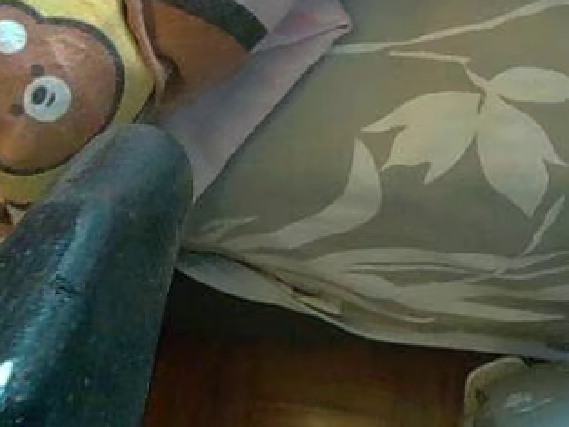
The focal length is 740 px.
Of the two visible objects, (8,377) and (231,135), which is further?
(231,135)

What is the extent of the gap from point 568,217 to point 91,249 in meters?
0.263

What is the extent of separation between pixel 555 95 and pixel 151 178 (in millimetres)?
218

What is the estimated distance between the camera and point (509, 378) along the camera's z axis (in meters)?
0.334

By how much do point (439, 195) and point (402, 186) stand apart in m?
0.015

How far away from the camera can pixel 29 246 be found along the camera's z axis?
2.72 inches

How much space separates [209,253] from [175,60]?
0.561 ft

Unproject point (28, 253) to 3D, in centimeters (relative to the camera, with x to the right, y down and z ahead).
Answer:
(-2.3, 0.3, 6.8)

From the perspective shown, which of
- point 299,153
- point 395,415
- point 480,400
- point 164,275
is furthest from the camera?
point 395,415

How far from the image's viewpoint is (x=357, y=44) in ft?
0.909

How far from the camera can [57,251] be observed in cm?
6.8

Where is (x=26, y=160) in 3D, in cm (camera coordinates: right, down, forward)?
(-7.5, -1.6, 21.7)

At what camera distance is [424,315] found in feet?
1.314

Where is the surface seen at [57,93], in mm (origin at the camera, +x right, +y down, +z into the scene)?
(-65, -35, 211)

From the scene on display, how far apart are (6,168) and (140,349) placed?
5.98 inches

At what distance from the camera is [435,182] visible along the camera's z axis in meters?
0.291

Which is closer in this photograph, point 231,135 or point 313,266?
point 231,135

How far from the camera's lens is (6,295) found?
2.53 inches

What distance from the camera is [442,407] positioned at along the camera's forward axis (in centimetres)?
63.8

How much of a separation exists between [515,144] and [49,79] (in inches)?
6.68

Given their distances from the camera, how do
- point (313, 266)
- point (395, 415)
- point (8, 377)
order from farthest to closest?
point (395, 415) > point (313, 266) > point (8, 377)

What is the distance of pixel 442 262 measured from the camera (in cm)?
34.2
